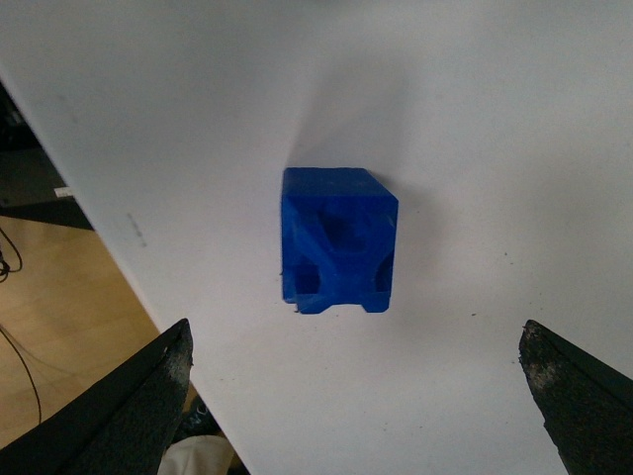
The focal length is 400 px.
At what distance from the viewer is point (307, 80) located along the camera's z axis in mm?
200

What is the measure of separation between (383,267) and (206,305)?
5.00 inches

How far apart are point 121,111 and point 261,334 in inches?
5.77

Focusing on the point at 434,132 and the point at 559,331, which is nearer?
the point at 434,132

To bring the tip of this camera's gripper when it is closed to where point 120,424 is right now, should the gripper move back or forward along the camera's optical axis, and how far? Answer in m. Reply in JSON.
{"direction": "back", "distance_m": 0.032}

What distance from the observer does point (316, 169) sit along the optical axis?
20.7 cm

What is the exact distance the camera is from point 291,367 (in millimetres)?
257

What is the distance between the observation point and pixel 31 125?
193 mm

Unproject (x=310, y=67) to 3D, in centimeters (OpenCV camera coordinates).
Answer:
(-0.3, -8.8, 19.8)

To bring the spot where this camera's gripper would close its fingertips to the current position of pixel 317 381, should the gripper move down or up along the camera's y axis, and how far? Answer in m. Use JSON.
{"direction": "down", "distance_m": 0.071}

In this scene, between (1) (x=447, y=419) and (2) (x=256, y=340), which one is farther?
(1) (x=447, y=419)

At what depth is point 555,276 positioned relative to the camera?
259 mm

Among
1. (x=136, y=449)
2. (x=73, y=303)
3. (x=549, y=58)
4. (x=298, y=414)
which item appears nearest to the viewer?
(x=136, y=449)

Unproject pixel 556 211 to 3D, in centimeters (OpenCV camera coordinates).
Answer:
(14.8, -1.9, 24.1)

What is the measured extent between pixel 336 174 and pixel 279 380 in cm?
14.5

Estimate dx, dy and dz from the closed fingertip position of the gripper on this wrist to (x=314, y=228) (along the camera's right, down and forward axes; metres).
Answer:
(-0.009, -0.027, 0.041)

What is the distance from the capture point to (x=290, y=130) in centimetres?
20.5

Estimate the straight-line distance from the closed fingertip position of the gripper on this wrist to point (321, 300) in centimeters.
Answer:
4.3

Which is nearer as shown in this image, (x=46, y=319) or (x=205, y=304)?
(x=205, y=304)

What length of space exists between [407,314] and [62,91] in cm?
22.8

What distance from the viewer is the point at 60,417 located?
0.066m

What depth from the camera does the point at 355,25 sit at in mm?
194

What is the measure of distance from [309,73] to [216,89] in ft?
0.155

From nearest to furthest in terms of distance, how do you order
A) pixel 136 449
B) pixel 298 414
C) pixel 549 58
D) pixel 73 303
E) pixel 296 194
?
pixel 136 449 → pixel 296 194 → pixel 549 58 → pixel 298 414 → pixel 73 303

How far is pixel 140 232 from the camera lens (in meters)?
0.215

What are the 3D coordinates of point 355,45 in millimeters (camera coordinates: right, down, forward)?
(19, -99, 198)

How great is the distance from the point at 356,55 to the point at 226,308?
0.158 m
